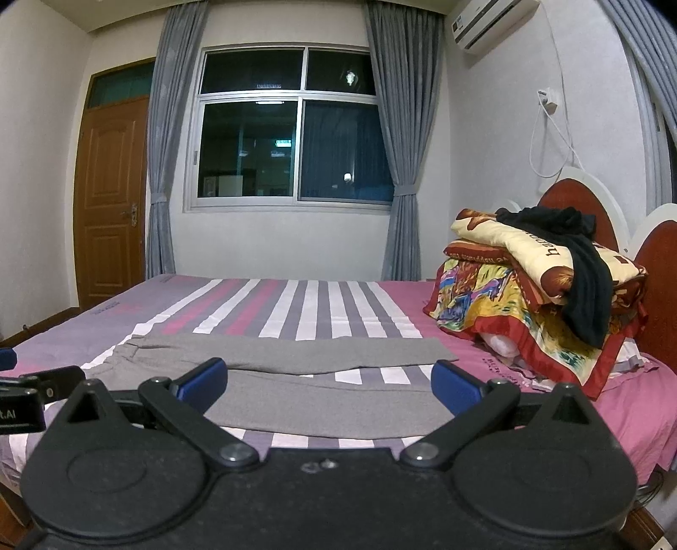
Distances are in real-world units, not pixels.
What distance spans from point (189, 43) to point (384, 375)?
269.8 cm

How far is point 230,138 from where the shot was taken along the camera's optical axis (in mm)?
2152

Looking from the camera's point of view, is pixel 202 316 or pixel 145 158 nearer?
pixel 202 316

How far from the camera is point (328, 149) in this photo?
2.232m

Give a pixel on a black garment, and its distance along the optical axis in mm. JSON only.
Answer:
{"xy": [588, 279], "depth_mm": 517}

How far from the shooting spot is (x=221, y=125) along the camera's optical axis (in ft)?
6.941

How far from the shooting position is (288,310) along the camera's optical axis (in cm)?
109.1

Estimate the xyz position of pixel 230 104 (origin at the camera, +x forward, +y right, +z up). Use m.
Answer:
(2.079, -0.793, 1.481)

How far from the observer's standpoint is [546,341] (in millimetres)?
627

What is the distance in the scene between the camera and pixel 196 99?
200.2 cm

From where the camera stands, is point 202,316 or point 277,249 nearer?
point 202,316

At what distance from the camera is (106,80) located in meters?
1.778

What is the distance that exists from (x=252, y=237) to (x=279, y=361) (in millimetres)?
1719

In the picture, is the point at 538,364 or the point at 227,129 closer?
the point at 538,364

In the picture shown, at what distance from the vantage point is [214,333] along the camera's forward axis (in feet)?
2.762

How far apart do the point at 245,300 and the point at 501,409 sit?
3.931 feet

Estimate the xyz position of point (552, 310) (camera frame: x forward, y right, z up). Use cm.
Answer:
(61.9, 54.9, -5.3)

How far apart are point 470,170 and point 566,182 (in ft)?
3.499
